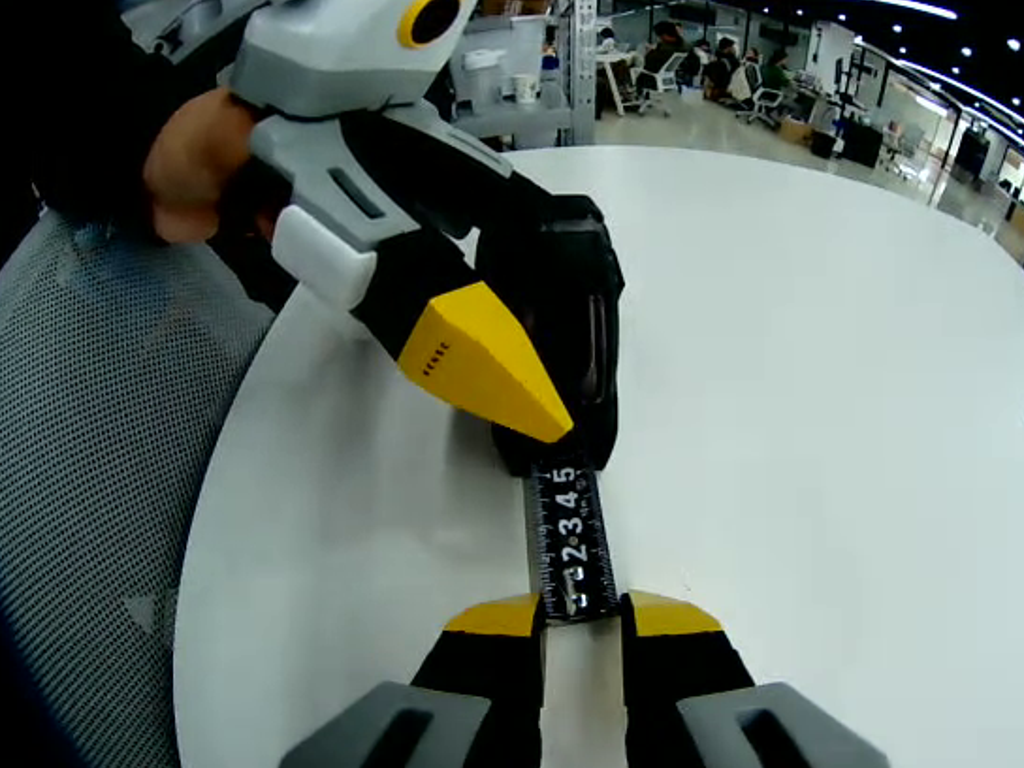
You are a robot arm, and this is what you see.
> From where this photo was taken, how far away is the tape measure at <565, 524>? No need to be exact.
The camera sees the tape measure at <565, 524> at a depth of 13 cm.
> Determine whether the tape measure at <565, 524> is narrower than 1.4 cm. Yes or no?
no
